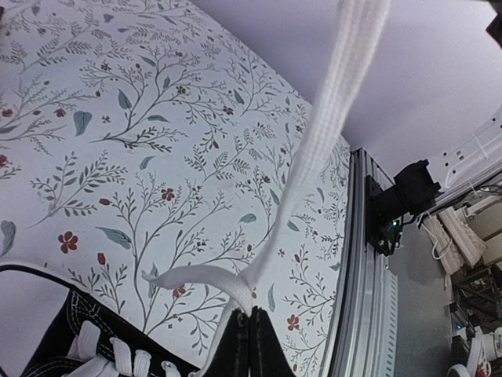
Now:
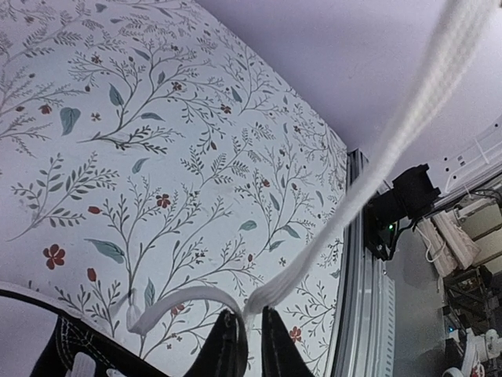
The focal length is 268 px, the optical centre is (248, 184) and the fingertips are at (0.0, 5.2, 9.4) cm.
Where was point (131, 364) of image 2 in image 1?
[133, 336]
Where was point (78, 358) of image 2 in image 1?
[84, 325]
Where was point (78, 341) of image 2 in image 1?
[86, 312]
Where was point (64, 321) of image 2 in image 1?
[75, 294]
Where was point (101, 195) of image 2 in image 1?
[111, 188]
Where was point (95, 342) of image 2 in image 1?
[101, 314]
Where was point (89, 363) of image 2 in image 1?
[94, 330]
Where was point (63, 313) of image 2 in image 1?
[74, 288]
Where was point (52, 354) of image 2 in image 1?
[62, 320]
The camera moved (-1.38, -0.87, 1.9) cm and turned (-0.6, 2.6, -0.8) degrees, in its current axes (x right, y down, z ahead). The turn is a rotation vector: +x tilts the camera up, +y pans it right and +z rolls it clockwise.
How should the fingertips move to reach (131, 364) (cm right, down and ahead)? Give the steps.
Same point in image 1: (133, 336)
Lens distortion: too large to triangulate
Depth ≈ 11.6 cm
Right of the camera ≈ -6.5 cm
Down from the camera ≈ 9.9 cm
From the fingertips = (right, down, depth) − fingertips = (-6.5, 9.9, 11.6) − (0.0, 5.2, 9.4) = (-6.5, 4.7, 2.2) cm
If I closed now, would that point be between the fingertips? no
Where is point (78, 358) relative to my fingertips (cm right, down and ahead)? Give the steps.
Same point in image 1: (84, 325)
Lens distortion: too large to triangulate
Depth ≈ 9.1 cm
Right of the camera ≈ -8.2 cm
Down from the camera ≈ 8.3 cm
From the fingertips = (right, down, depth) − fingertips = (-8.2, 8.3, 9.1) − (0.0, 5.2, 9.4) = (-8.2, 3.1, -0.3) cm
If I closed now, would that point be between the fingertips? no
